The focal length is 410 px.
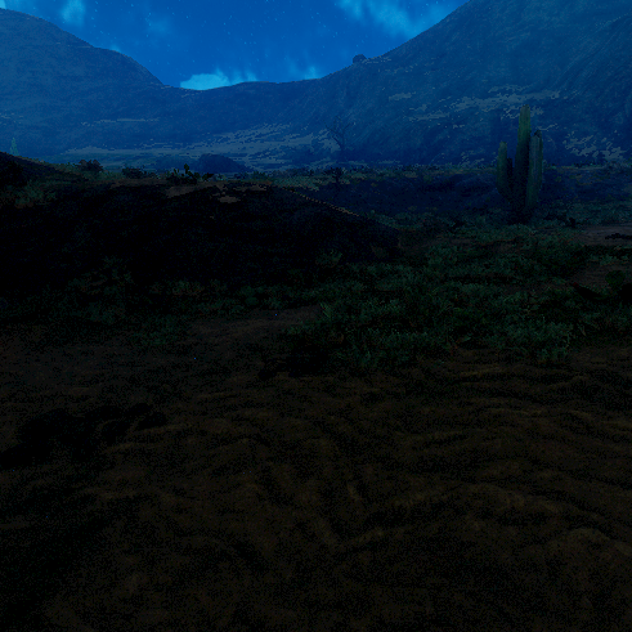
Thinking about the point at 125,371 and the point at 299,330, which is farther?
the point at 299,330

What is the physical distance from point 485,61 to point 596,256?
73107 mm

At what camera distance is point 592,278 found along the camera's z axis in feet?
18.8

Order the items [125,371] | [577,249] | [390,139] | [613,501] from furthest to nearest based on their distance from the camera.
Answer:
1. [390,139]
2. [577,249]
3. [125,371]
4. [613,501]

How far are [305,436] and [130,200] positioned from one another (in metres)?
7.02

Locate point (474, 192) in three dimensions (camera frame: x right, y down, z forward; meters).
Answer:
(8.41, -6.66, 22.13)

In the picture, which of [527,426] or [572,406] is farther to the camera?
[572,406]

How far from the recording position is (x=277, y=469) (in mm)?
1863

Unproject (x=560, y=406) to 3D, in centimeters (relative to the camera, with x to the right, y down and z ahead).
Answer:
(128, 47, 227)

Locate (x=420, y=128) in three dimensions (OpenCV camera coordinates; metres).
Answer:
(13.06, -23.82, 51.35)

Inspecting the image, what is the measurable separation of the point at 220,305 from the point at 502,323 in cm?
367

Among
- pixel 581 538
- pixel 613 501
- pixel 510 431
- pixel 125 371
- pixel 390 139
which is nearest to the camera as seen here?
pixel 581 538

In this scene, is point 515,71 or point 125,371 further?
point 515,71

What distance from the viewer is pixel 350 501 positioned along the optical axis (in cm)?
162

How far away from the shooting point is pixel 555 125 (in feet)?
138

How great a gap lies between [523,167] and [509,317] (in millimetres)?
13420

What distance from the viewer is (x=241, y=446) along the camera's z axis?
2.08m

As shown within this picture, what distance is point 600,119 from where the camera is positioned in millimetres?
39829

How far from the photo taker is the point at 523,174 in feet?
49.1

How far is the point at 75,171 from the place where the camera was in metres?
11.8

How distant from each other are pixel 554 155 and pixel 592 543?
4451 centimetres

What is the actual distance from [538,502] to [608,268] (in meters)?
6.00

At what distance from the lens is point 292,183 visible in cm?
1961
